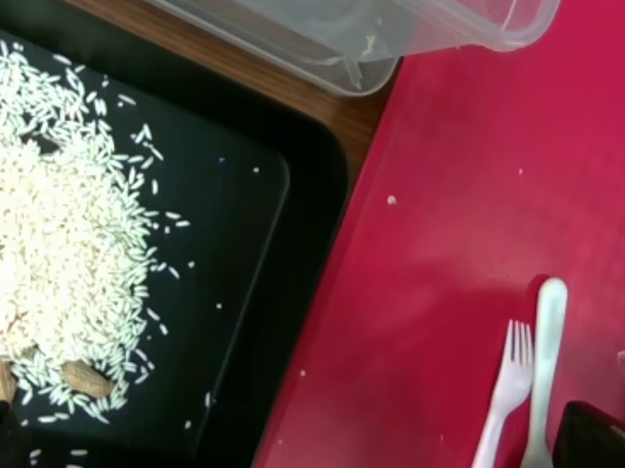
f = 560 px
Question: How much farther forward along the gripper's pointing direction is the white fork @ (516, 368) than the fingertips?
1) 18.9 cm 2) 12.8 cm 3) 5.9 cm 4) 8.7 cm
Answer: 1

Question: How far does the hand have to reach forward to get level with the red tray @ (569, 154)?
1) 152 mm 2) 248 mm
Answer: 2

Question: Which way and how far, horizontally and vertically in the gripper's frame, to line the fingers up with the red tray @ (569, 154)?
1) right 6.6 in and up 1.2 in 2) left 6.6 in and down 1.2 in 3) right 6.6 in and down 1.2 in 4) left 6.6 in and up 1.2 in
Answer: 3

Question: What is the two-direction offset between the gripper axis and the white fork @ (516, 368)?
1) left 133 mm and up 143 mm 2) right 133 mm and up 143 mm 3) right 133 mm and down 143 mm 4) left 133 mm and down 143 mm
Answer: 3

